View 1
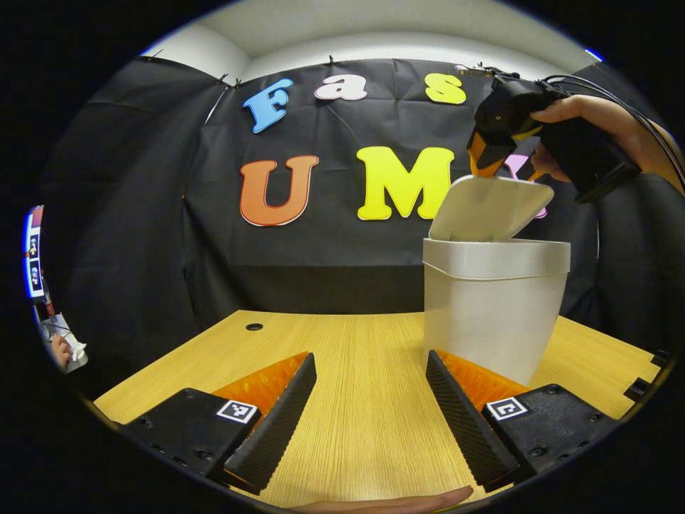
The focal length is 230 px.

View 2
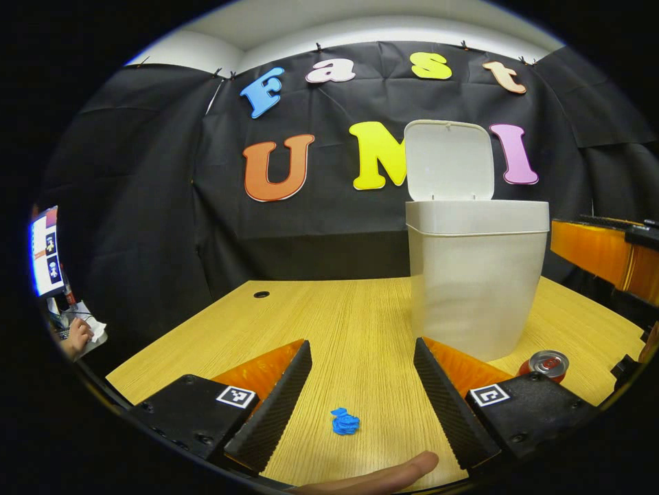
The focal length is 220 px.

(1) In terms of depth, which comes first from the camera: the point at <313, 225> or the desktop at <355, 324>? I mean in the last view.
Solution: desktop at <355, 324>
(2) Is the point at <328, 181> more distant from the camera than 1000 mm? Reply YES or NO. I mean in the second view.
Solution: NO.
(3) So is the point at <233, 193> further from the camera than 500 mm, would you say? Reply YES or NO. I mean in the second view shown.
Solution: YES.
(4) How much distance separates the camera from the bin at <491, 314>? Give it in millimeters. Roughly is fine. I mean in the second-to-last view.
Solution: 208
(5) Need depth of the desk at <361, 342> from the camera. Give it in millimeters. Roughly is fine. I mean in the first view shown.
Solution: 487
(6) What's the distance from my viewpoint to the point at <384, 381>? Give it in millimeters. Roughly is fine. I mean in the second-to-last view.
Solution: 338
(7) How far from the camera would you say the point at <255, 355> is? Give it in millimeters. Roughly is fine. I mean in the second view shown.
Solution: 345
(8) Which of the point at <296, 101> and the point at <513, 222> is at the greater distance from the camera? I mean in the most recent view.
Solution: point at <296, 101>
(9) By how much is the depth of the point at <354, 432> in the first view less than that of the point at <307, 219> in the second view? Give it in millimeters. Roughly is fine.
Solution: 516
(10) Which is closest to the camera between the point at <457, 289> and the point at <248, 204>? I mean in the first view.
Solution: point at <457, 289>
